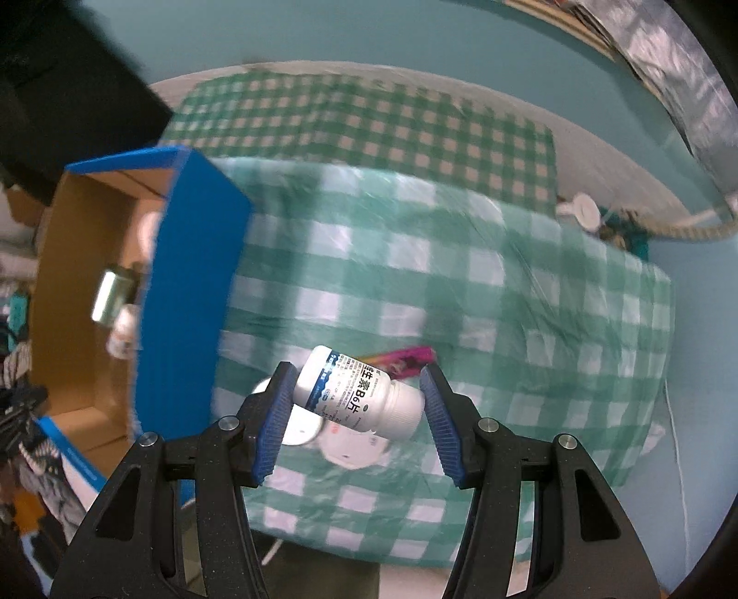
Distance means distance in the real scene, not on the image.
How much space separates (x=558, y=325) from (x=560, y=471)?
0.21 m

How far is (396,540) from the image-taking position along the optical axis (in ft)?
0.69

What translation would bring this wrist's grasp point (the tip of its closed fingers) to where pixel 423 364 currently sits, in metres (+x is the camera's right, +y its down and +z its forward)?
(0.051, 0.015, 0.086)

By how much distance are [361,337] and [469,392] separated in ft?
0.34

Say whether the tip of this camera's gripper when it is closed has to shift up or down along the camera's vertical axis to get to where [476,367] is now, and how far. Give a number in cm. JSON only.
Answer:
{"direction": "down", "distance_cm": 2.2}

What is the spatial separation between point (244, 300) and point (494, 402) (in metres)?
0.24

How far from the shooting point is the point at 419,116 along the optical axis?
1.934ft

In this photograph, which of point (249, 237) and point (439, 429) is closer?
point (439, 429)

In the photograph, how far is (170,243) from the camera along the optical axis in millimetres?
149

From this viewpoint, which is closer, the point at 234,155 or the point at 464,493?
the point at 464,493

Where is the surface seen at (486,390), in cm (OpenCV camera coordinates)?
(11.2, 8.0, 22.0)

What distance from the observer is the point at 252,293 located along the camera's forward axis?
0.24m

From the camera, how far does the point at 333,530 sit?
0.714 ft

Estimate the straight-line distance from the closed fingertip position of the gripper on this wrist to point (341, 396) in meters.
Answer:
0.03

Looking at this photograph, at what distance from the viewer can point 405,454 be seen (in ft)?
0.72

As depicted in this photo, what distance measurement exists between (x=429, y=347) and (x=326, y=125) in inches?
23.80

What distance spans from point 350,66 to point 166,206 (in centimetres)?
72.3

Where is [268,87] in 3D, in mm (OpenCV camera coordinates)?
(-259, -614, 634)

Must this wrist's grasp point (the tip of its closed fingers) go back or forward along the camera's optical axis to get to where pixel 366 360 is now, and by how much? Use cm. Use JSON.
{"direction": "forward", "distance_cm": 9.6}

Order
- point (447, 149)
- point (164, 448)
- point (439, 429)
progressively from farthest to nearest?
point (447, 149)
point (439, 429)
point (164, 448)

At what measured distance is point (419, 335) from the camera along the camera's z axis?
22.9 centimetres

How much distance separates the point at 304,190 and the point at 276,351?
5.75 inches

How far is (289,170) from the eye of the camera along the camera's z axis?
248 millimetres

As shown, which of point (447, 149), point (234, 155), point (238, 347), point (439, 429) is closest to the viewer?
point (439, 429)

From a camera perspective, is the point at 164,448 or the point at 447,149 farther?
the point at 447,149

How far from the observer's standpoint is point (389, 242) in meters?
0.24

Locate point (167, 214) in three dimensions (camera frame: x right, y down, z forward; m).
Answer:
(-0.114, -0.050, 0.138)
